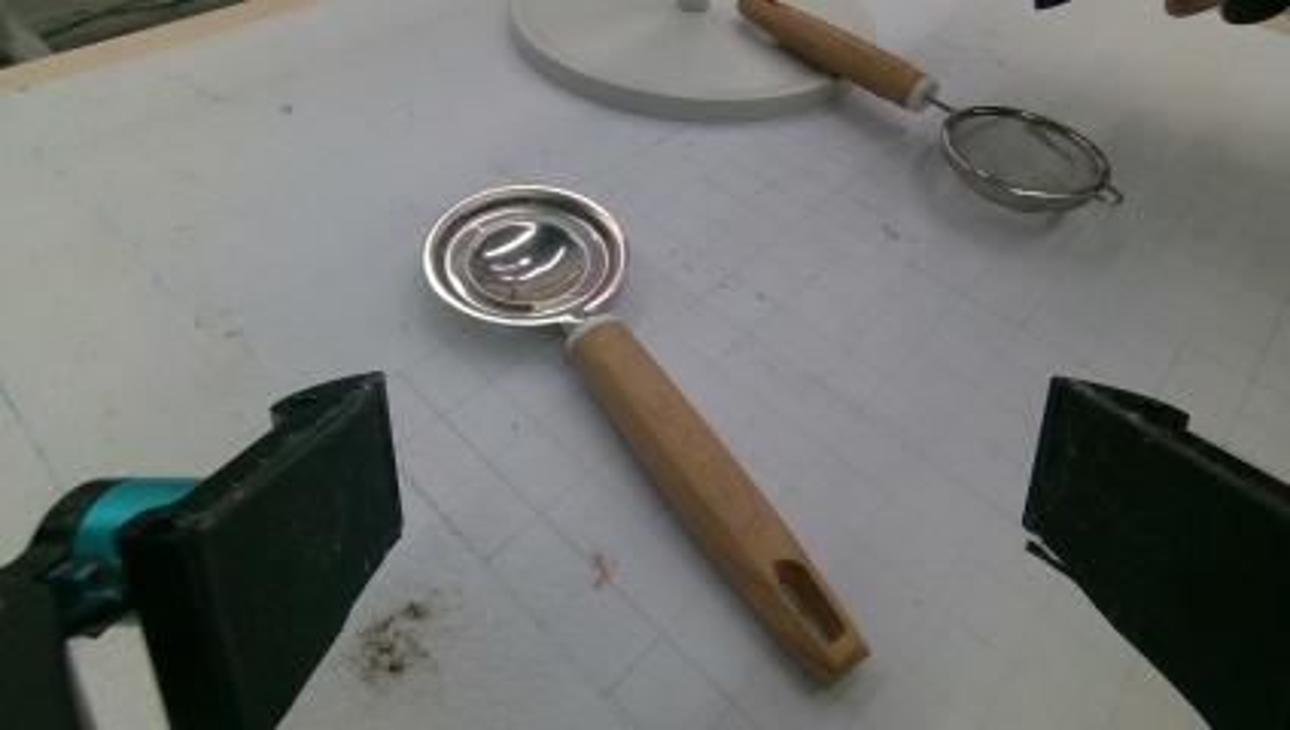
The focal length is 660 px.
Q1. If the strainer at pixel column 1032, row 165 is tapped gently on its right side as the camera sees it, so it shifts a bit, are the wooden handle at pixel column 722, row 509 and the strainer further apart or closer together afterwards?
A1. closer together

Q2. If the strainer and the wooden handle traded places, would the strainer end up to the left or right of the wooden handle?
A2. left

Q3. If pixel size alone were used to judge real size, would that method underestimate or overestimate the wooden handle relative to the strainer?
A3. overestimate

